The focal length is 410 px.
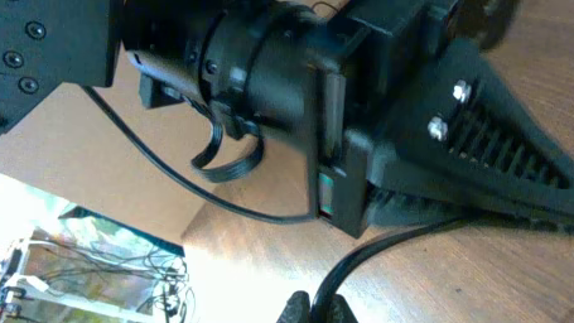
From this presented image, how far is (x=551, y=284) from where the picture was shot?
0.331 metres

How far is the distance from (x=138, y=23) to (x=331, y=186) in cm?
10.2

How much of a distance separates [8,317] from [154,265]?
0.831 m

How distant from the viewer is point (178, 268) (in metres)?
2.643

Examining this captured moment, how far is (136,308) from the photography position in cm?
260.0

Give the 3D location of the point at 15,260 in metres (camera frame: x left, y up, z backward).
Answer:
(1.349, -0.496, -2.159)

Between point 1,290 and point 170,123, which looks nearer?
point 170,123

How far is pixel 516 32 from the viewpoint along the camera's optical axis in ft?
1.598

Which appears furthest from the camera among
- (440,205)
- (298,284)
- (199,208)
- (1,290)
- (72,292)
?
(72,292)

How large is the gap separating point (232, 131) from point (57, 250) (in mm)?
2538

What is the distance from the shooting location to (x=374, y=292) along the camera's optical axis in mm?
470

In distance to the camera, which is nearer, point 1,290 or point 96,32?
point 96,32

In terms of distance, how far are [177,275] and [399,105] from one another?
2.641 m

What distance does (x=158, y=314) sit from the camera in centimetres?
252.1

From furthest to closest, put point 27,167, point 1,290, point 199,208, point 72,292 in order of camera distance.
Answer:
point 72,292
point 1,290
point 199,208
point 27,167

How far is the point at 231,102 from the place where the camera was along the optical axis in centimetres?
15.7

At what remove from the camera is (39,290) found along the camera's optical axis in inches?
80.95

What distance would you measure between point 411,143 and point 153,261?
2.698m

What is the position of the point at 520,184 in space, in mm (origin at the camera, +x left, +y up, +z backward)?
(-74, -7, -124)

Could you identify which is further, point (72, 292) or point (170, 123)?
point (72, 292)

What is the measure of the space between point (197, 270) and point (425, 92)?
0.740 m

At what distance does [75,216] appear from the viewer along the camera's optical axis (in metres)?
2.419

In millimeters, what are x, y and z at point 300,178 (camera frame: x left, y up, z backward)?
(-25, -29, -687)
